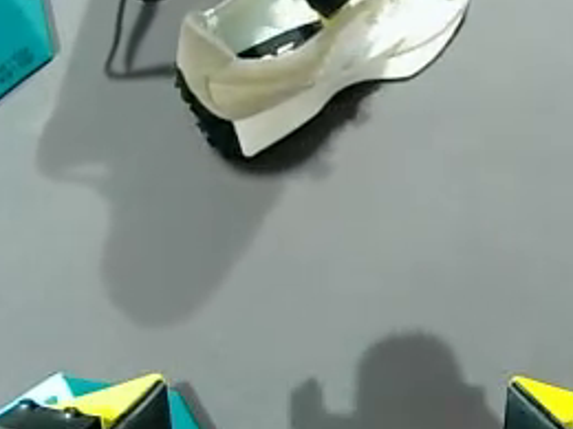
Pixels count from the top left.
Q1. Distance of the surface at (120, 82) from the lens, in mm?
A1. About 439 mm

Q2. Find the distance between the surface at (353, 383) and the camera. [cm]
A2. About 29.7 cm

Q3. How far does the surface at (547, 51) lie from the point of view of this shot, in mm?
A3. About 374 mm

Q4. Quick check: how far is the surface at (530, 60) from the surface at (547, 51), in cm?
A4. About 2.5 cm

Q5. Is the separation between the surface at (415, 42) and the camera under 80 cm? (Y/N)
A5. Y

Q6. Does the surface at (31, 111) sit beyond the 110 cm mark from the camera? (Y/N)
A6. N

